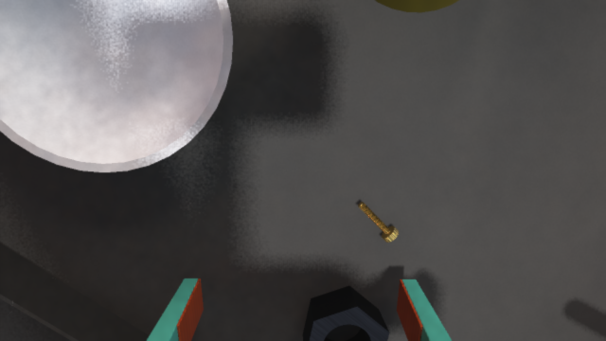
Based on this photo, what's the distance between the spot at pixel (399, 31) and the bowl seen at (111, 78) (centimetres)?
11.3 centimetres
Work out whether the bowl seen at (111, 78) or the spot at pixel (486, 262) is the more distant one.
the spot at pixel (486, 262)
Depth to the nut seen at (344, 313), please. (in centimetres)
13.9 centimetres
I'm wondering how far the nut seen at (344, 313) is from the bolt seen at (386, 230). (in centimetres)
3.8 centimetres
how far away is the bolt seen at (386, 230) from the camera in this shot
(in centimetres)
14.6 centimetres
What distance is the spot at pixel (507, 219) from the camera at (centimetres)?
15.3 centimetres
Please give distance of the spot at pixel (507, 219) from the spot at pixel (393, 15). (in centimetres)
10.1 centimetres
